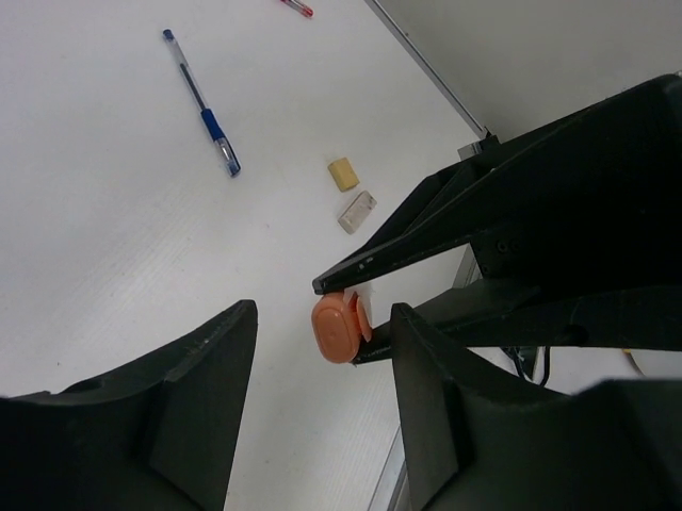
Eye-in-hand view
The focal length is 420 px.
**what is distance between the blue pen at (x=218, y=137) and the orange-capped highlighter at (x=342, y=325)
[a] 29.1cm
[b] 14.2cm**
[a]

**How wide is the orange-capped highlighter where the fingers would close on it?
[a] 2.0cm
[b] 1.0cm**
[a]

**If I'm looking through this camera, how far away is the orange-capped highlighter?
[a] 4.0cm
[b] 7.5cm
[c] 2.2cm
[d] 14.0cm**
[d]

